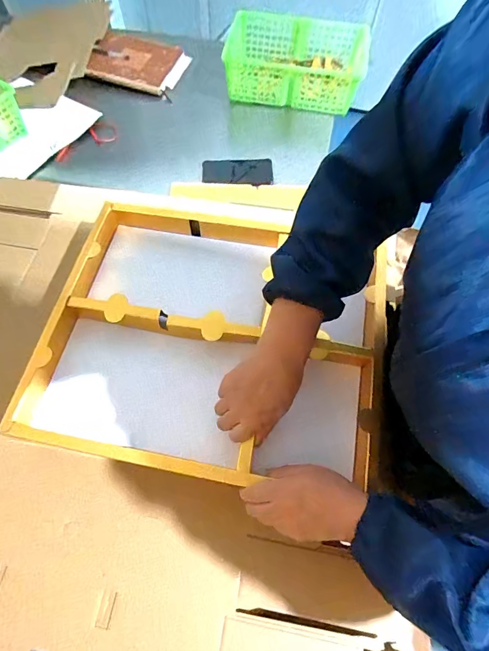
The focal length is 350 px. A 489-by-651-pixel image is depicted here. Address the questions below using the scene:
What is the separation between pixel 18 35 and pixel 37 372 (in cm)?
116.5

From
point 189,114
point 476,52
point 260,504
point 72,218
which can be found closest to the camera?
point 476,52

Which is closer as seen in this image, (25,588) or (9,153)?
(25,588)

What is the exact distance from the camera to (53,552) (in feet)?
1.350

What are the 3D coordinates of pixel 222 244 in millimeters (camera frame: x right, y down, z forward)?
(-38, -131, 598)

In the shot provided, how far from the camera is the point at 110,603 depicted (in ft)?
1.284

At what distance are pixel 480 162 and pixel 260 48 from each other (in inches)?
39.88

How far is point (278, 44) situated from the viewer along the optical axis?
40.09 inches

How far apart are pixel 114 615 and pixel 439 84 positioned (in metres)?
0.609

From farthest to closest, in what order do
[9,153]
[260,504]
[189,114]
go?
1. [189,114]
2. [9,153]
3. [260,504]

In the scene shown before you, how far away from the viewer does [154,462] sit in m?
0.394

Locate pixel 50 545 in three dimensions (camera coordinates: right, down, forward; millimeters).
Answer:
(-248, 282, 415)

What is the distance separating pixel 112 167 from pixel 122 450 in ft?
2.536

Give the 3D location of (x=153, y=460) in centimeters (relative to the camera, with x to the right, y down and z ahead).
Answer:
(-10.7, 16.0, 39.5)

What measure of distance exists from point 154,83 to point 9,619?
1124mm

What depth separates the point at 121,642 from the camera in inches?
14.62

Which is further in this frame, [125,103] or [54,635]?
[125,103]

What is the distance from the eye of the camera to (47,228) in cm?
65.2

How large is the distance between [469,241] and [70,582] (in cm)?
54.1

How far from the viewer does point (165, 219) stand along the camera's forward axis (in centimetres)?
58.8

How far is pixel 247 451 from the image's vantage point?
0.409m

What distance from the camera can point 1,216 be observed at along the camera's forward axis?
66.7 centimetres

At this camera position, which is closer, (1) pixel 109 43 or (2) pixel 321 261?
(2) pixel 321 261
